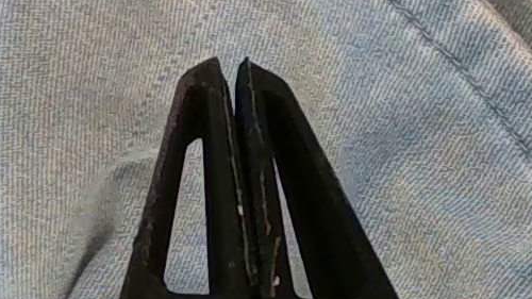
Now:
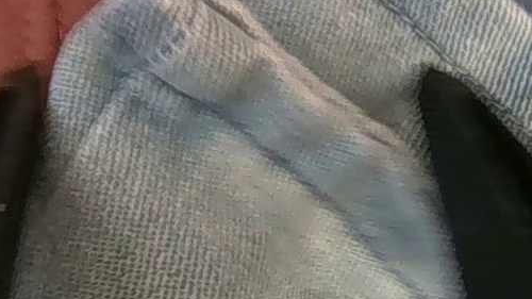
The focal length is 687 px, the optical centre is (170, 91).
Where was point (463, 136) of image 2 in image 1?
on the gripper
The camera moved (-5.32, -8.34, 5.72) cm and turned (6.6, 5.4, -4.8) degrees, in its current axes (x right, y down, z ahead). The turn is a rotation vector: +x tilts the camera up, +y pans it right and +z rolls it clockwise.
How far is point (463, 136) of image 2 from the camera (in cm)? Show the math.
In image 1: it moves with the camera, so can't triangulate
Depth: about 9.7 cm
